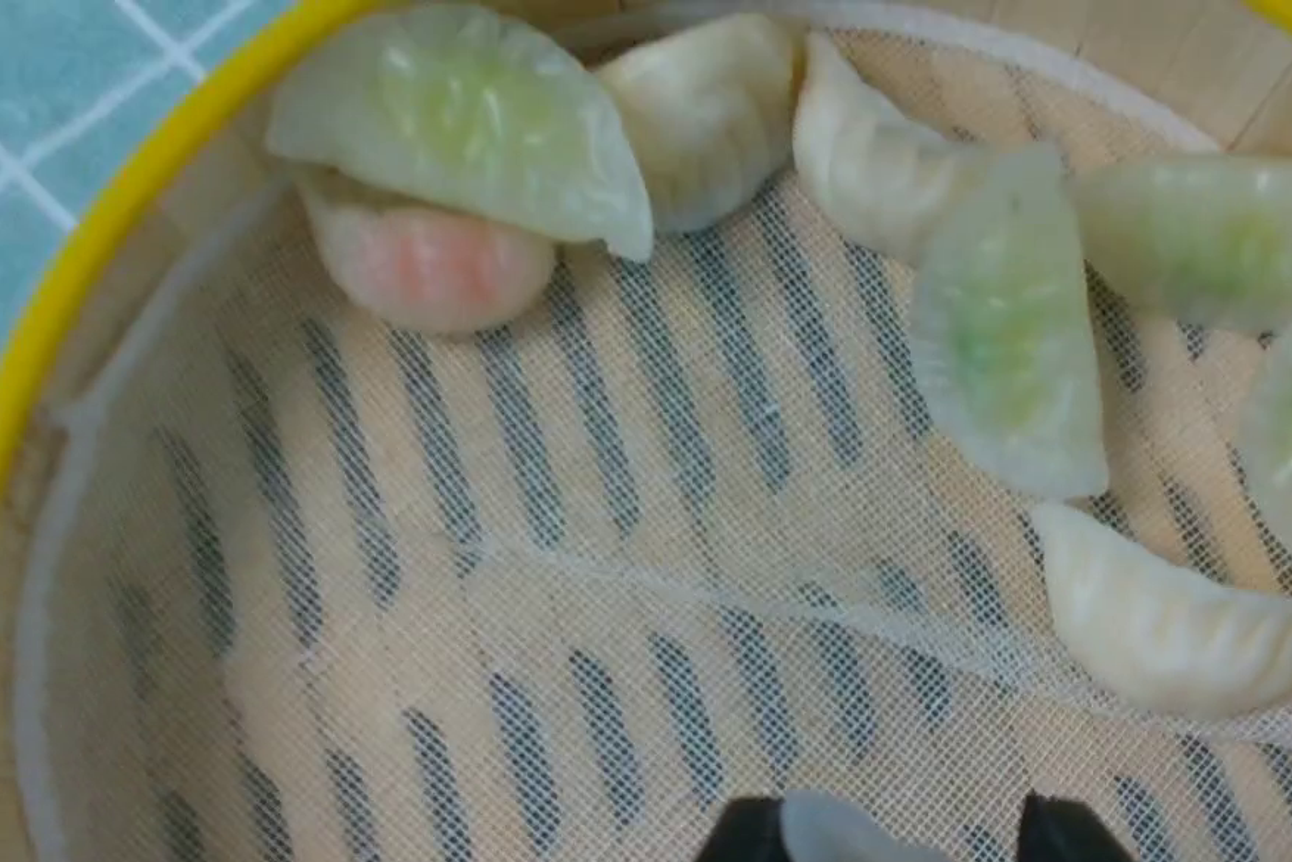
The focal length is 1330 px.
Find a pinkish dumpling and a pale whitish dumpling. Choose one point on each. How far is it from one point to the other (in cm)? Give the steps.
Pinkish dumpling: pixel (444, 270), depth ≈ 22.4 cm
Pale whitish dumpling: pixel (438, 100), depth ≈ 21.2 cm
Gap across the image ≈ 2.5 cm
Depth gap = 22.4 - 21.2 = 1.2 cm
Straight-line distance = sqrt(gap across the image^2 + depth gap^2) = sqrt(2.5^2 + 1.2^2) = 2.8 cm
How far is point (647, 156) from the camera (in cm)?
22.8
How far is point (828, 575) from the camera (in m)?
0.231
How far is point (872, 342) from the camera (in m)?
0.241
